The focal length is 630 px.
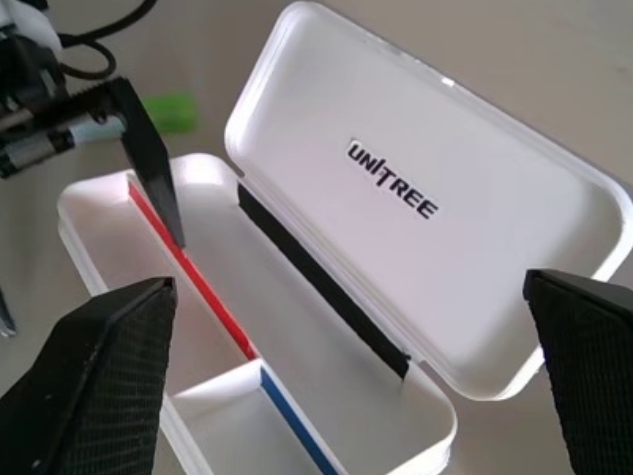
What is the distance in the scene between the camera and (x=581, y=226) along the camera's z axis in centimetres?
20.2

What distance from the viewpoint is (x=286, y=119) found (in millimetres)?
300

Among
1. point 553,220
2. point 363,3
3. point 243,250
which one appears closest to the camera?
point 553,220

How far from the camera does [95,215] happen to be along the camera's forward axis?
30.8 cm

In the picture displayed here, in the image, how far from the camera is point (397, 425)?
241 mm

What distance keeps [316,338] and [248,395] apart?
0.141ft

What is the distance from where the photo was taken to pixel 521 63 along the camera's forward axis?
19.87 inches

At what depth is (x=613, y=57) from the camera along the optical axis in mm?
527

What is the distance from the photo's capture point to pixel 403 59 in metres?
0.258

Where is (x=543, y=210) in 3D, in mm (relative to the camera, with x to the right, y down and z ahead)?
(77, -9, 212)

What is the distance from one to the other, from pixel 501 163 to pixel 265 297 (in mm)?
124

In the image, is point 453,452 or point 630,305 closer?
point 630,305

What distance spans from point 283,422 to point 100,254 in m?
0.120

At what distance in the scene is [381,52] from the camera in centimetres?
26.6

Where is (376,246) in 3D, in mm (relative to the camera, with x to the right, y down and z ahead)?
(25, 4, 260)

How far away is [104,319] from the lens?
0.255 feet

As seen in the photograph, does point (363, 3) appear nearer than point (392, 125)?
No

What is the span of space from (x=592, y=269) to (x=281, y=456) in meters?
0.126

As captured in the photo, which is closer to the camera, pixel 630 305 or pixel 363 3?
pixel 630 305

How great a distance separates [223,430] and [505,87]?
0.349 meters

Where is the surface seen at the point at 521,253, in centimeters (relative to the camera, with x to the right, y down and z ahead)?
(7.1, 0.5, 21.6)

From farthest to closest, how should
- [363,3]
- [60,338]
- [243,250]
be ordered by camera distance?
[363,3] > [243,250] > [60,338]
